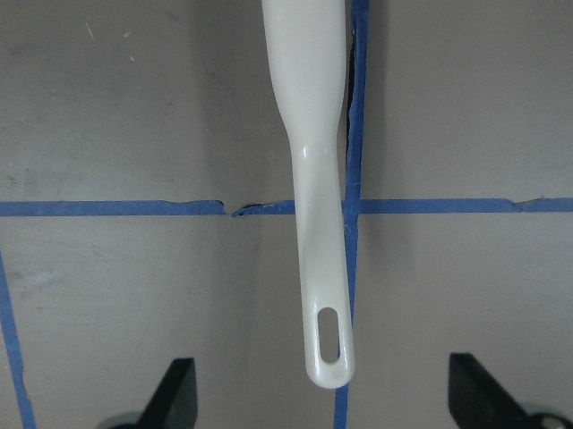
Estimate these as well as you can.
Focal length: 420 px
Query: How far is the point at (527, 223) from me, looking through this camera? Use a full sentence.
Result: The estimated depth of the point at (527, 223) from the camera is 28.0 cm.
Query: How far into the scene is the point at (523, 323), counting from the camera? Use a full sentence.
Result: The point at (523, 323) lies at roughly 30.2 cm from the camera.
Query: How far does the camera sit from the point at (201, 353)? Use a full sentence.
Result: Relative to the camera, the point at (201, 353) sits at a depth of 30.1 cm.
Query: What's the range from the camera to the point at (92, 278)? Use a full sentence.
Result: The depth of the point at (92, 278) is 28.1 cm.
Query: Quick check: how far is the point at (92, 278) from the point at (523, 323)? Use a full sentence.
Result: The point at (92, 278) and the point at (523, 323) sit about 30.7 cm from each other.
Query: What's the camera's distance to the point at (153, 180)? Use a full sentence.
Result: The point at (153, 180) has a depth from the camera of 26.3 cm.
Query: From the camera's point of view, is the point at (324, 252) or the point at (369, 221) farther away? Use a full sentence.
Result: Between the point at (324, 252) and the point at (369, 221), the one that lies farther from the camera is the point at (369, 221).
